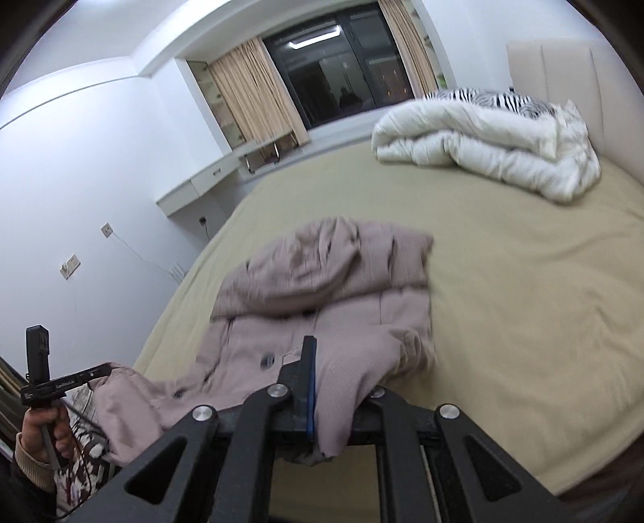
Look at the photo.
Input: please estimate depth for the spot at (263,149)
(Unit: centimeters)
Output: That's 259.2 centimeters.
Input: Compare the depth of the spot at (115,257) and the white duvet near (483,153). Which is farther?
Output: The spot at (115,257) is the farther one.
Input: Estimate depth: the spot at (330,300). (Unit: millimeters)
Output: 431 millimeters from the camera.
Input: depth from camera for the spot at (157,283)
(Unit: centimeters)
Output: Looks like 173.2 centimeters.
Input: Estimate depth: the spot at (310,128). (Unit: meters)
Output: Estimated at 2.623 meters.
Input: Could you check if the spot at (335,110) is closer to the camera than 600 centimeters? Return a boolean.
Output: true
